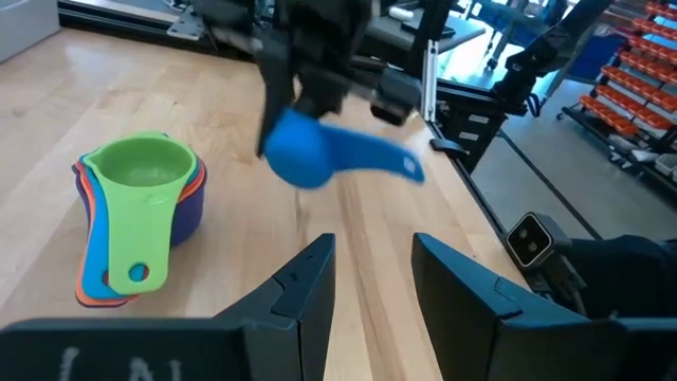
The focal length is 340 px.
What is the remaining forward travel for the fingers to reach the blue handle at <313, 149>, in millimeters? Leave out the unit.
147
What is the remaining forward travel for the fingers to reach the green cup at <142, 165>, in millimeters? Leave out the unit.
162
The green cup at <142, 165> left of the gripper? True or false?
true
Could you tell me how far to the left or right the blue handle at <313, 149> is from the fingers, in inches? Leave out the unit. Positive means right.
-1.2
